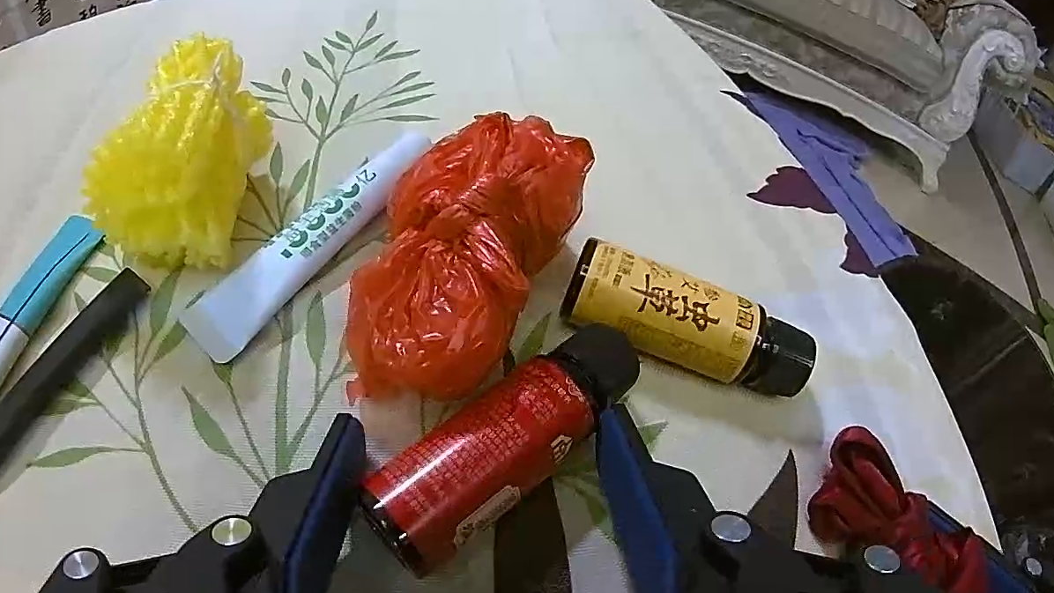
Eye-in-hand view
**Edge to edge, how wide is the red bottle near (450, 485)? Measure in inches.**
Something like 0.9 in.

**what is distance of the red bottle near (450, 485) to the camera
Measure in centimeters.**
It's about 10.1 cm away.

